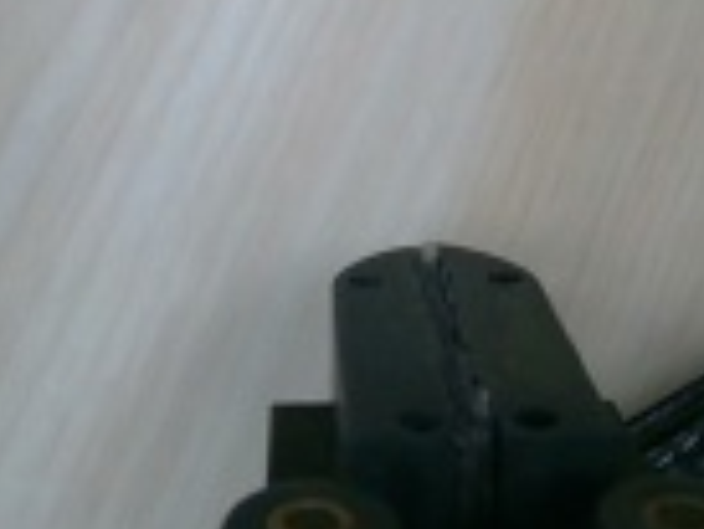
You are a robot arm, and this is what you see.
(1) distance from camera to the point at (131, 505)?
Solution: about 11.5 cm
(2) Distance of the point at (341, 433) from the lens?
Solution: about 7.8 cm
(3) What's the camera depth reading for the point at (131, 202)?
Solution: about 12.0 cm
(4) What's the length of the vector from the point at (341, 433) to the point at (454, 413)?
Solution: about 0.8 cm
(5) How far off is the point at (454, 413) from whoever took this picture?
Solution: about 7.8 cm
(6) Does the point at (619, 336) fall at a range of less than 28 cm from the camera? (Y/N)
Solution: Y
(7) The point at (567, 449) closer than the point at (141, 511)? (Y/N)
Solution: Y
